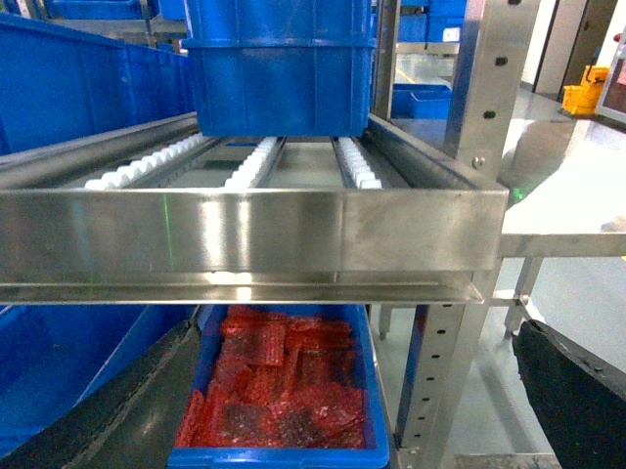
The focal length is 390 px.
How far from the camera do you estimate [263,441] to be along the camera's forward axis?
62.5 cm

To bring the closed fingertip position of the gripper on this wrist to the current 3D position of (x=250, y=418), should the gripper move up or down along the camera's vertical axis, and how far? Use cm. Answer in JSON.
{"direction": "down", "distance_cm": 27.2}

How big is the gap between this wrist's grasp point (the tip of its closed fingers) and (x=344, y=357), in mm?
790

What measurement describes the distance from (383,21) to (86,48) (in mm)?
636

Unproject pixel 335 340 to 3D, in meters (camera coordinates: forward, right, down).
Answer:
(0.874, 0.035, 0.216)

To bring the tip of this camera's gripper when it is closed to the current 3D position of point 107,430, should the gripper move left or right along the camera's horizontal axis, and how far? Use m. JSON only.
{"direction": "left", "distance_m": 0.044}

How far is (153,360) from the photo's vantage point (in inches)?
3.22

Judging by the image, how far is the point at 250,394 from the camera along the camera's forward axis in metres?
0.717

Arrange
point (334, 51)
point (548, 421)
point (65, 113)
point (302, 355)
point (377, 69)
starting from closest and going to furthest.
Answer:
point (548, 421) → point (65, 113) → point (334, 51) → point (302, 355) → point (377, 69)

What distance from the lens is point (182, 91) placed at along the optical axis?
1008mm

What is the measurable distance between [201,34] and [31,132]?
1.102ft

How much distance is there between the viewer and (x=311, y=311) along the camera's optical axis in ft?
3.088

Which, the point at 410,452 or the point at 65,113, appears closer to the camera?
the point at 65,113

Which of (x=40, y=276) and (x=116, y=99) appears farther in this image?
(x=116, y=99)

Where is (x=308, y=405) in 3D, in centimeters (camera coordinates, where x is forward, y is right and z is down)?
(68.5, -1.9, 28.4)

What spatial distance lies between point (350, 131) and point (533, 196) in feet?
1.101

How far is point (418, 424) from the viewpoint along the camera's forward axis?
64.8 cm

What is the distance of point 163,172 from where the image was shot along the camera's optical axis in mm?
558

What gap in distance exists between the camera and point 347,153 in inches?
24.04

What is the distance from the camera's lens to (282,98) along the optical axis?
0.723 meters

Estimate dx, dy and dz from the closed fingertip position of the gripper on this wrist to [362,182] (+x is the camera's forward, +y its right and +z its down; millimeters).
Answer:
(342, 39, -92)

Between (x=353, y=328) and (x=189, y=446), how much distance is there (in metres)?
0.403

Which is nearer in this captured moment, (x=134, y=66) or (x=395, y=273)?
(x=395, y=273)

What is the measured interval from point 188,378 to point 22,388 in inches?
39.18

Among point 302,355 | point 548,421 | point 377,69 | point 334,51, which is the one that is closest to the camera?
point 548,421

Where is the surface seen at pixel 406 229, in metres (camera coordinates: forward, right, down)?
(0.301, 0.066, -0.011)

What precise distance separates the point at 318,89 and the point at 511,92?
0.407 metres
